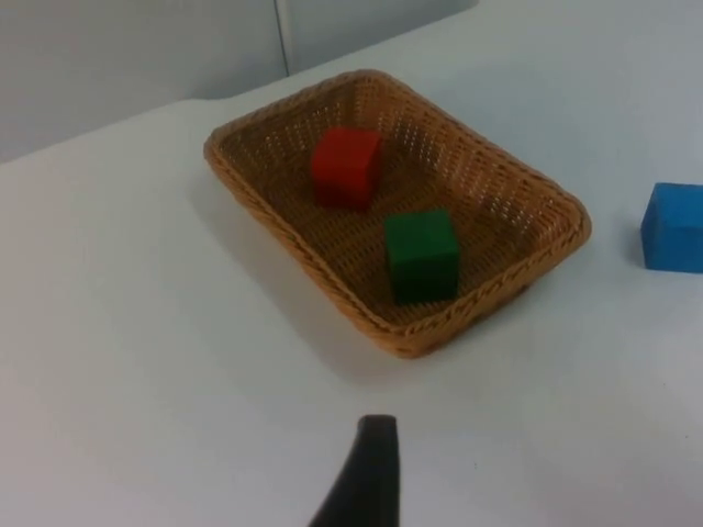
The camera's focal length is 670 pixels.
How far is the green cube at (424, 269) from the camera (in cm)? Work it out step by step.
Actual size ≈ 6.8 cm
Endpoints: (418, 212), (428, 301)
Size in pixels = √((428 - 418)² + (301 - 212)²) = 90 px
Depth = focal length · actual size / size in pixels = 670 · 6.8 / 90 = 50.6 cm
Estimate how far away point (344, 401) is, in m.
0.472
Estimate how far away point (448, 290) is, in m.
0.504
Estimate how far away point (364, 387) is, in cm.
47.8
